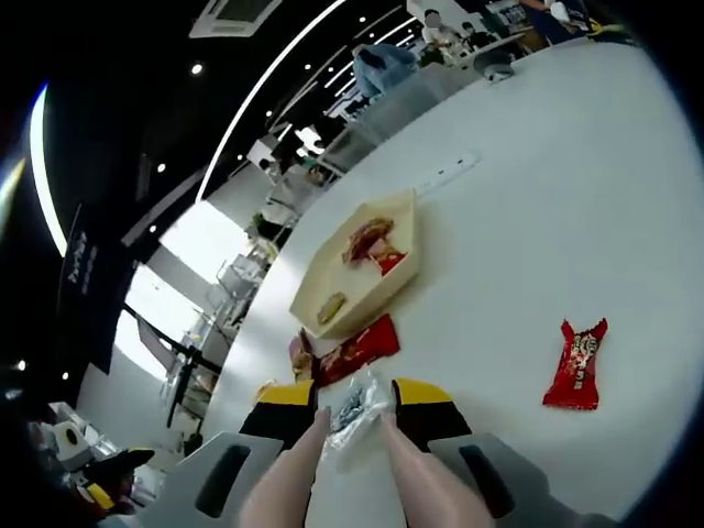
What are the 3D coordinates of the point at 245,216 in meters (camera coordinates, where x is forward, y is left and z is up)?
(5.366, 2.832, 1.452)

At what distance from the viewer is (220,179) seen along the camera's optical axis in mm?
5160

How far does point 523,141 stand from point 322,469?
39.7cm

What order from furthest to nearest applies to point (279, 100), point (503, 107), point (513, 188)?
point (279, 100)
point (503, 107)
point (513, 188)

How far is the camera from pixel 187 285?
392.0 centimetres

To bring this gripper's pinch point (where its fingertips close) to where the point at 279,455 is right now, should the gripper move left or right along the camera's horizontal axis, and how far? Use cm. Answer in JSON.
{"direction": "left", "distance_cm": 3.2}

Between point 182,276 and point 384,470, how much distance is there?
5268 millimetres

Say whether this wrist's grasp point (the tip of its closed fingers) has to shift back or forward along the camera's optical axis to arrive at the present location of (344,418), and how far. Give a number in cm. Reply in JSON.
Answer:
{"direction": "forward", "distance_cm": 2.5}

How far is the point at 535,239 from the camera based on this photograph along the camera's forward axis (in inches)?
5.15

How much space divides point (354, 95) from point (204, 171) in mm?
4667

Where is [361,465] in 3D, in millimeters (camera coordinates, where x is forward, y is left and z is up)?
(121, -3, -135)

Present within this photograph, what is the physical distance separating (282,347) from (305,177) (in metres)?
1.843

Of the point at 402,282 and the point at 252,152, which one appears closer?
the point at 402,282

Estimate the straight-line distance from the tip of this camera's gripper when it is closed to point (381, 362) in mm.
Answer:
54

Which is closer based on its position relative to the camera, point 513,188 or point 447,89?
point 513,188

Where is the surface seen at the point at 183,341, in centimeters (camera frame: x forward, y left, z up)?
(202.4, 197.1, -78.3)

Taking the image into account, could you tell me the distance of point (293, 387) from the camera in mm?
89

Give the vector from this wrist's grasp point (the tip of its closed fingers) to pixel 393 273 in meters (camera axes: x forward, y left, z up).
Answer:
(0.060, -0.019, 0.055)

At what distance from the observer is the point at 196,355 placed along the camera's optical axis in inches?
27.36

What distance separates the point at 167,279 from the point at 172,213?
1595 mm

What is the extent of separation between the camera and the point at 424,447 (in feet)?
0.185

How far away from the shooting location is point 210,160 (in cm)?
380.1

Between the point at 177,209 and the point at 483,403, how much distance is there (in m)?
6.069

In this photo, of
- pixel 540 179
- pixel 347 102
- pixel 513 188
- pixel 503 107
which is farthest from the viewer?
pixel 347 102

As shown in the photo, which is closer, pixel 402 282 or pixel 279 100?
pixel 402 282

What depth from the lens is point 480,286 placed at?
15.1cm

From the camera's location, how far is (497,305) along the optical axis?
13.0 centimetres
